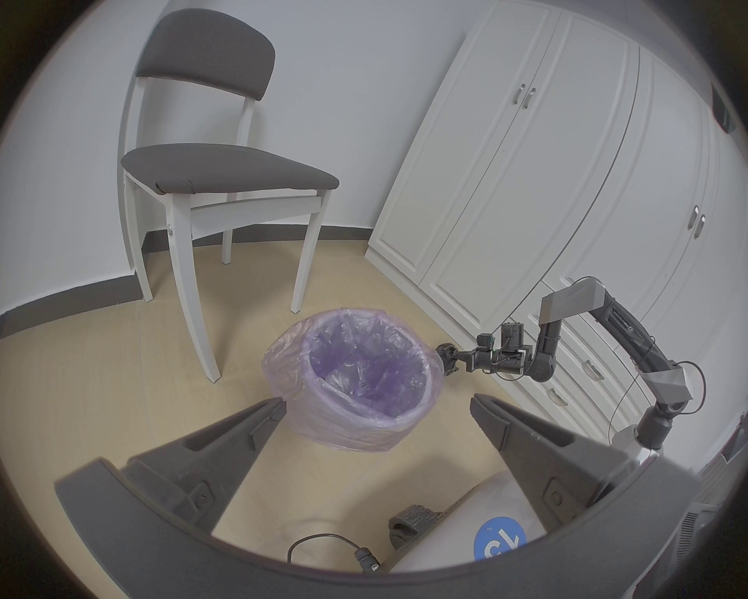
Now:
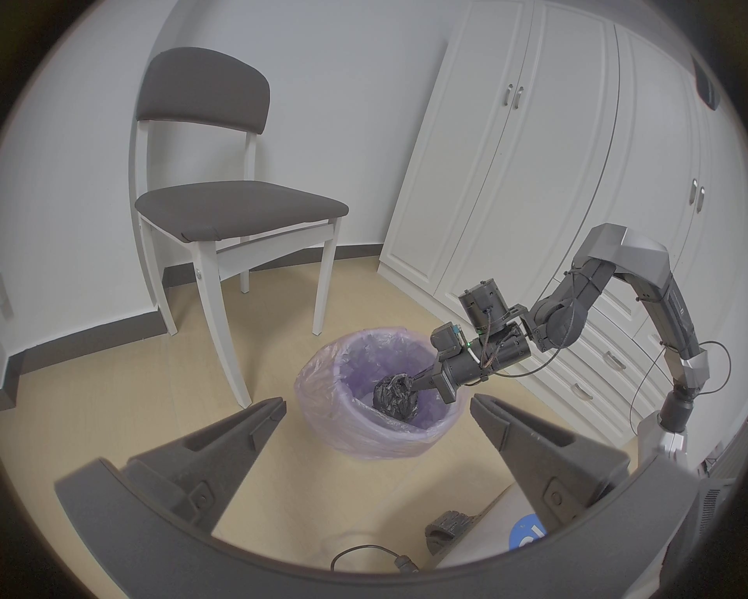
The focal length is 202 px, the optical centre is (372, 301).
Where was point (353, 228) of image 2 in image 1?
[344, 210]
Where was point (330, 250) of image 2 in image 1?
[316, 223]
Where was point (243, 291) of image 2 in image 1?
[224, 262]
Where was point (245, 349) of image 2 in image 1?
[219, 321]
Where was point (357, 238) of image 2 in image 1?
[347, 220]
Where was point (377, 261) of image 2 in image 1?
[365, 245]
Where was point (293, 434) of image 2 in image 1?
hidden
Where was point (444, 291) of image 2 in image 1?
[430, 282]
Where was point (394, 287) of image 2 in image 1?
[380, 274]
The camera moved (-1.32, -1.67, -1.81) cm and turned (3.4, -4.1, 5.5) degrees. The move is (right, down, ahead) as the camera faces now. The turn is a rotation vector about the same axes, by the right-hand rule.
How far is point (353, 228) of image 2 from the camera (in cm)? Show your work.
Same point in image 1: (344, 210)
Lens distortion: small
Without the rotation = (344, 210) rotated by (-3.4, 4.1, -5.5) degrees = (351, 227)
Shift in x = 351 − 353 = -2 px, too small to triangulate
Depth ≈ 116.8 cm
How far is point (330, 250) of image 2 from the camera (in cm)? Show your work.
Same point in image 1: (316, 223)
Lens distortion: small
Without the rotation = (316, 223) rotated by (-3.4, 4.1, -5.5) degrees = (326, 243)
Shift in y = 243 − 250 = -7 px, too small to triangulate
Depth ≈ 51.8 cm
